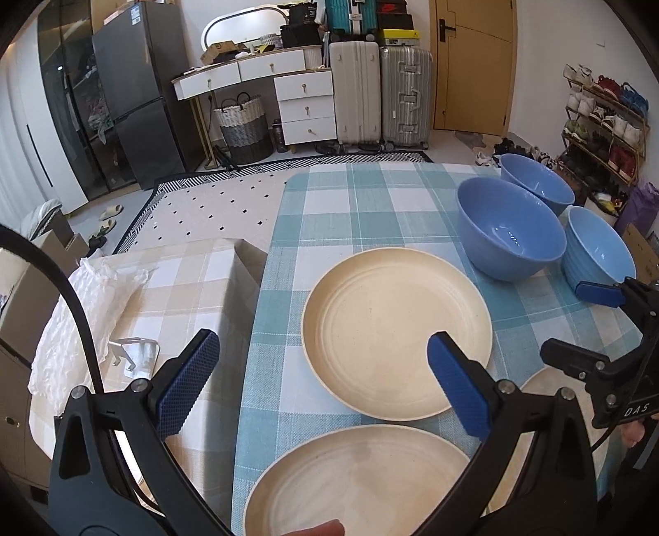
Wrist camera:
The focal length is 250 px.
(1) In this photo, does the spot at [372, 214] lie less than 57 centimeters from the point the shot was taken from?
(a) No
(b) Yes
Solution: (b)
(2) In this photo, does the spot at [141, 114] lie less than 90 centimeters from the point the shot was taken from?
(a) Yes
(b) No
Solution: (b)
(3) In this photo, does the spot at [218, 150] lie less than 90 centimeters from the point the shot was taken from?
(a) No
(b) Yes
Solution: (a)
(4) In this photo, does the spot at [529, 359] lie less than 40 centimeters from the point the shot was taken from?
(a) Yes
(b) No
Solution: (a)
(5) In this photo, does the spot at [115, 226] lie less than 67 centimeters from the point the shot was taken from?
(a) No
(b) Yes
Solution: (a)
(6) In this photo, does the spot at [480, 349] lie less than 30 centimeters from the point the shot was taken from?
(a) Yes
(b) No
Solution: (a)
